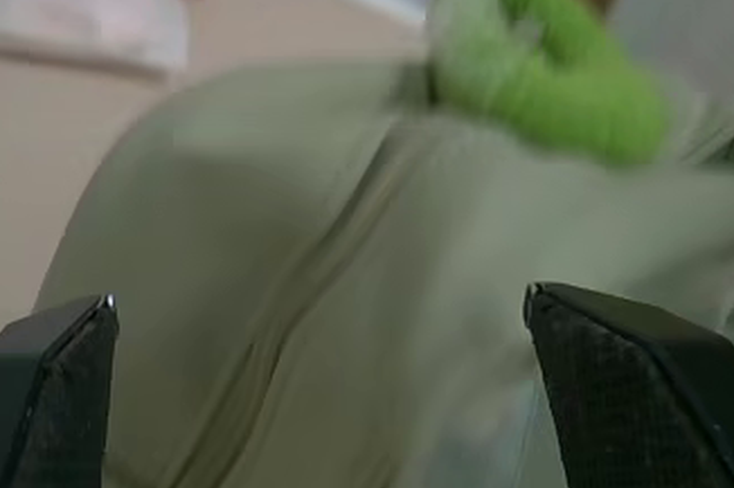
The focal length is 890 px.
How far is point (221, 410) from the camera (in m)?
0.16
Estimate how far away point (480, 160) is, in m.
0.16
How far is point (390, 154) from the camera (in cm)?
15.4
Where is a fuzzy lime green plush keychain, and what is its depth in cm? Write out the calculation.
Position in the image: (523, 57)
Edge pixels: (435, 0), (668, 103)
Size in pixels = √((668 − 435)² + (103 − 0)²) = 255 px
Real size ≈ 5.7 cm
Depth = focal length × real size ÷ size in pixels = 890 × 5.7 ÷ 255 = 19.9 cm
